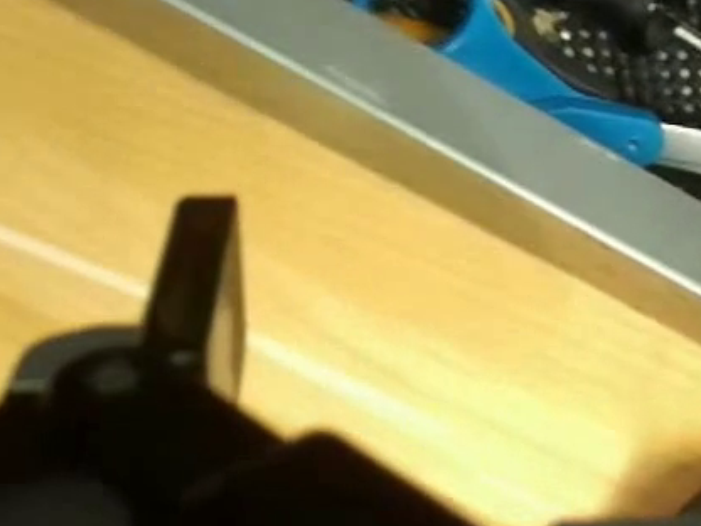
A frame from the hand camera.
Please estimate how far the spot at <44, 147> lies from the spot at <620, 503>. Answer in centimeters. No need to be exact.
About 18 centimeters, straight-line.
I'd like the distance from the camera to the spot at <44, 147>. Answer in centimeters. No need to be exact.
Maybe 29 centimeters.
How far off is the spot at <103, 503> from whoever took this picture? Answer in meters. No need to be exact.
That's 0.11 meters.
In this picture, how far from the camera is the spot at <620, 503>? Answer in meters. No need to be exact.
Estimated at 0.34 meters.
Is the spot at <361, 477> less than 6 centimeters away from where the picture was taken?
Nope
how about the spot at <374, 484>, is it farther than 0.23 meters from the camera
Nope
